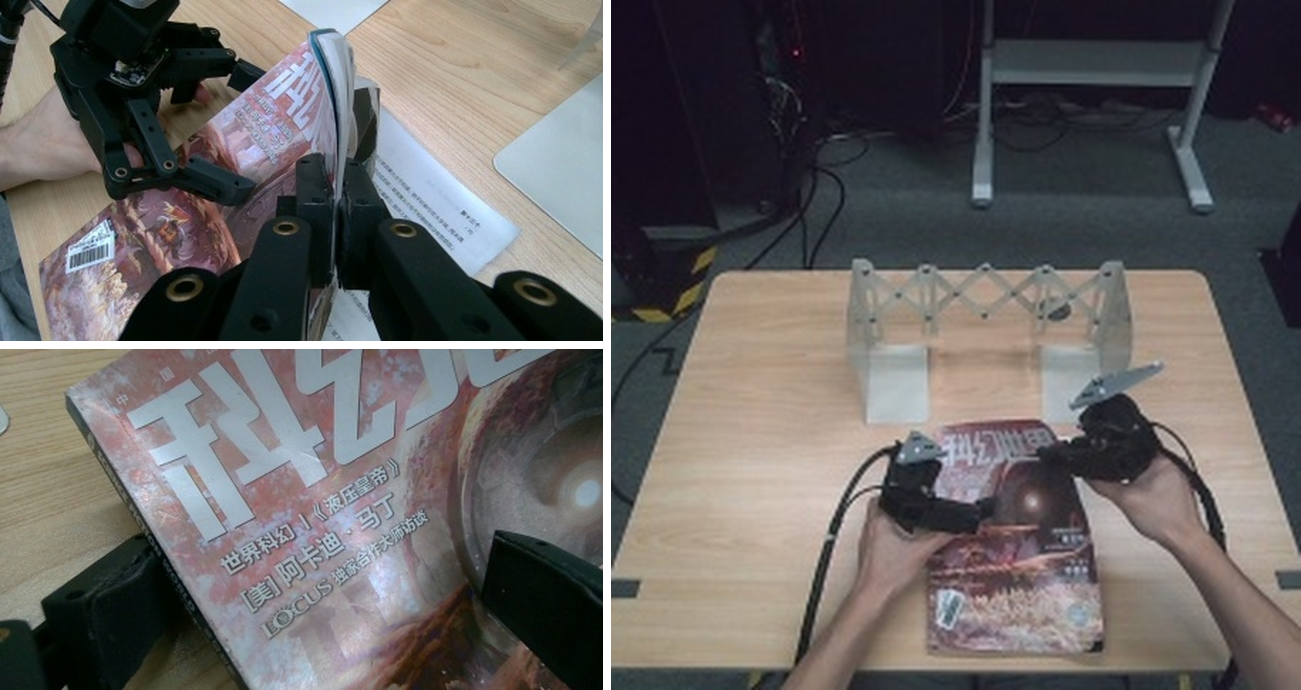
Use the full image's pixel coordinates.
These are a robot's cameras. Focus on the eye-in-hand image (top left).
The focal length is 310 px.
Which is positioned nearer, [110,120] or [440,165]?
[110,120]

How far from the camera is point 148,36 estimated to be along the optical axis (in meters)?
0.168

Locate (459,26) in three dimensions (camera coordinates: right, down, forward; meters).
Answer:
(0.127, -0.116, 0.247)

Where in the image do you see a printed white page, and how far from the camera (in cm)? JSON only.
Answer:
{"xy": [434, 214], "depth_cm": 19.2}

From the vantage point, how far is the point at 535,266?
171 mm

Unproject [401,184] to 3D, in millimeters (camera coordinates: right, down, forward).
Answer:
(66, 9, 204)

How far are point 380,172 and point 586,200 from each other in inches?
4.62

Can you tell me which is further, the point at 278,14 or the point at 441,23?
the point at 278,14

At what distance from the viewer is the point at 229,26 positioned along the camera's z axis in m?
0.298

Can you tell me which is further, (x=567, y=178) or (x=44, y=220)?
(x=44, y=220)

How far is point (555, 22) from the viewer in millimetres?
232

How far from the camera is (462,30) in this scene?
24.5 centimetres

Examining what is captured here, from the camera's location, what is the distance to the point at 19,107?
1.039 feet

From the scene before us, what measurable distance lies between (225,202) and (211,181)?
15mm

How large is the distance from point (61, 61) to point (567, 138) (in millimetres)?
300

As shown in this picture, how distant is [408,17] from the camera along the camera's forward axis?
260 mm

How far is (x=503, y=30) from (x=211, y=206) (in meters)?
0.254

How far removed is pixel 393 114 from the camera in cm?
22.6
